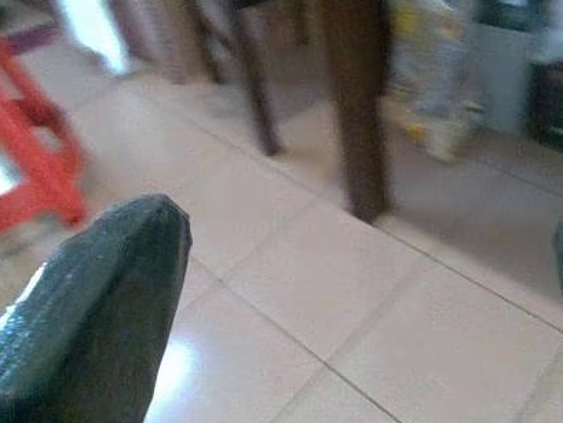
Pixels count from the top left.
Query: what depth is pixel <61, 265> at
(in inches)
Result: ~2.9 inches
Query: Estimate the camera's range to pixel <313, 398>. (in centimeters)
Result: ~88.4 centimeters
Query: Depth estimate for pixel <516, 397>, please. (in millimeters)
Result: ~811 millimeters
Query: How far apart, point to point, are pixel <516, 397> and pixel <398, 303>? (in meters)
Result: ~0.241 meters
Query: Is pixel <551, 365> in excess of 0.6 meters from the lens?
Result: yes
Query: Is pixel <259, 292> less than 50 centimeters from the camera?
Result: no
